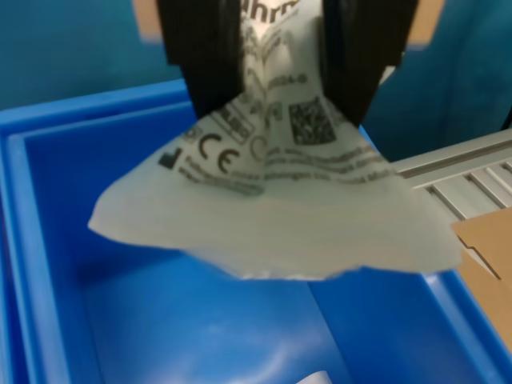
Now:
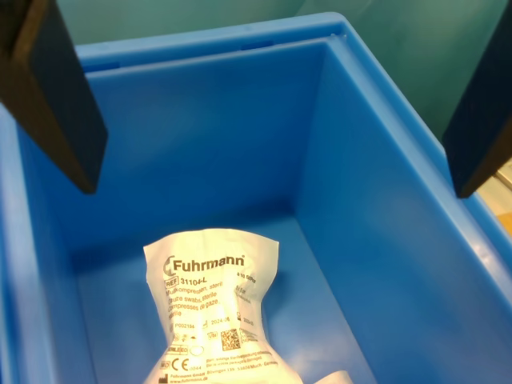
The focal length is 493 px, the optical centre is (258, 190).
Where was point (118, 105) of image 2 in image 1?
[118, 144]
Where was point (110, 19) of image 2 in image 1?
[106, 46]
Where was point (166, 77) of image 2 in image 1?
[160, 119]
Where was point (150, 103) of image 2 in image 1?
[146, 140]
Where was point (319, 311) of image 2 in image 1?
[302, 315]
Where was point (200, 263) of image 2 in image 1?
moved
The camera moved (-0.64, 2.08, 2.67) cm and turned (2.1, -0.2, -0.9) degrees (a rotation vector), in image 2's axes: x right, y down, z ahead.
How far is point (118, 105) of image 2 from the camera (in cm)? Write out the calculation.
In image 1: (118, 144)
Lens distortion: small
With the camera's turn undone = (118, 144) rotated by (-2.1, 0.2, 0.9) degrees = (121, 160)
Disparity in y = 160 - 105 = 55 px
Pixels from centre = 160 - 190 = -30 px
Depth = (focal length * move down - pixels from centre * move ahead) / disparity = (493 * 2.08 - (-30) * 2.67) / 55 = (1025.44 - (-80.1)) / 55 = 1105.54 / 55 = 20.1 cm
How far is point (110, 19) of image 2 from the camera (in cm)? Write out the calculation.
In image 1: (106, 46)
Lens distortion: small
With the camera's turn undone = (106, 46) rotated by (-2.1, 0.2, 0.9) degrees = (112, 63)
Disparity in y = 63 - 19 = 44 px
Pixels from centre = 63 - 190 = -127 px
Depth = (focal length * move down - pixels from centre * move ahead) / disparity = (493 * 2.08 - (-127) * 2.67) / 44 = (1025.44 - (-339.09)) / 44 = 1364.53 / 44 = 31.0 cm
